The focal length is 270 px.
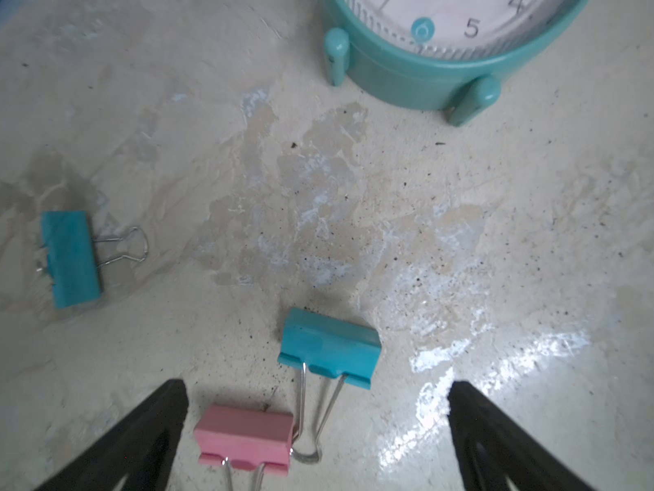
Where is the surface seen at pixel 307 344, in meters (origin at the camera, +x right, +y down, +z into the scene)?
(-0.010, 0.047, 0.142)

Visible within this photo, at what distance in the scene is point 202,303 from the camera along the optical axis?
161mm

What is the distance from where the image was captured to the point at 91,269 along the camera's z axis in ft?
0.51

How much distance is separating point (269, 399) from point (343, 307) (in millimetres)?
66

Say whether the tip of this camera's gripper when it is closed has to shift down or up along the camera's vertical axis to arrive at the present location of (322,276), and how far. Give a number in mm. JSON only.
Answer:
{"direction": "up", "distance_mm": 32}

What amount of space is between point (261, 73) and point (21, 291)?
7.65 inches

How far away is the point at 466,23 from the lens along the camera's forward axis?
115 mm

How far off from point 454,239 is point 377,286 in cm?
4.8

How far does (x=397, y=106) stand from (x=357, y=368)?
133 mm

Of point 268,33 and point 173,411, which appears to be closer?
point 173,411

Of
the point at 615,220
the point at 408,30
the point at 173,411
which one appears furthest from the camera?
the point at 615,220

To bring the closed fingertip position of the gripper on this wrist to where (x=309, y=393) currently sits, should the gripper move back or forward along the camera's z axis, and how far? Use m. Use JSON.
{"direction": "forward", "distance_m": 0.063}

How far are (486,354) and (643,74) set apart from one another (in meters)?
0.16

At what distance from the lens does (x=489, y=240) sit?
152 millimetres

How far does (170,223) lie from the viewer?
0.16m

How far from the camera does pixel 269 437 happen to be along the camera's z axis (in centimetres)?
14.5

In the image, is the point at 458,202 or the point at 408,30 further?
the point at 458,202

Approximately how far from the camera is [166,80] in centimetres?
15.7

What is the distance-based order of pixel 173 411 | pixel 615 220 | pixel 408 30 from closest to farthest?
pixel 173 411 < pixel 408 30 < pixel 615 220

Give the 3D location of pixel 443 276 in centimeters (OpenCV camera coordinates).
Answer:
(6.4, 1.6, 15.4)

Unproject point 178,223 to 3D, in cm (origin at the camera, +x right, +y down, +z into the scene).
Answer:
(-8.7, -1.3, 16.0)

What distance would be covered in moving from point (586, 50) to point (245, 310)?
0.746 feet

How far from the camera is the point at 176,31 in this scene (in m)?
0.16

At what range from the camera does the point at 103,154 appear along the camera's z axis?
0.16 metres

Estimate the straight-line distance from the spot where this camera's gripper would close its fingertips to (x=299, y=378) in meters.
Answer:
0.07

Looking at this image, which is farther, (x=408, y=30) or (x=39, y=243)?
(x=39, y=243)

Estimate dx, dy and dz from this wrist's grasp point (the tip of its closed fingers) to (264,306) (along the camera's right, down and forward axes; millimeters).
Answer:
(-34, -15, 63)
